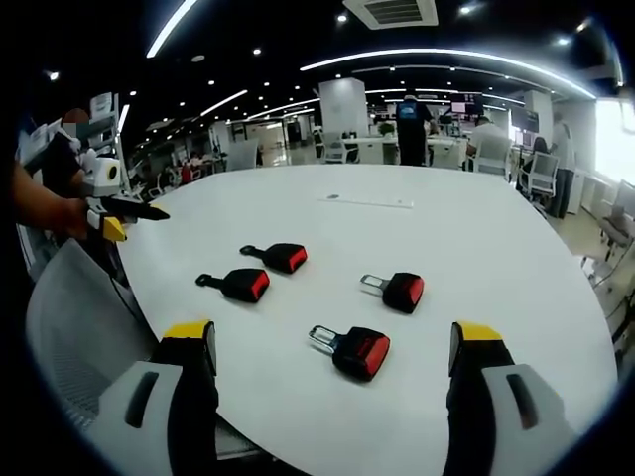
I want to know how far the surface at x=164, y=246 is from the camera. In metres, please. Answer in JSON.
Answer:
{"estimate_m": 0.516}
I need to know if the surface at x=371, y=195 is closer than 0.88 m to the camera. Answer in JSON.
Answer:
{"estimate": true}
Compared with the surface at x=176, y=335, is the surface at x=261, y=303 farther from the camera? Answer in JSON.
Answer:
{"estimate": true}
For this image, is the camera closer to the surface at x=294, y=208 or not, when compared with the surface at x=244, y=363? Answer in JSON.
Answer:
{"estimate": false}
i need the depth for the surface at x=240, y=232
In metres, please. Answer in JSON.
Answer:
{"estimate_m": 0.532}
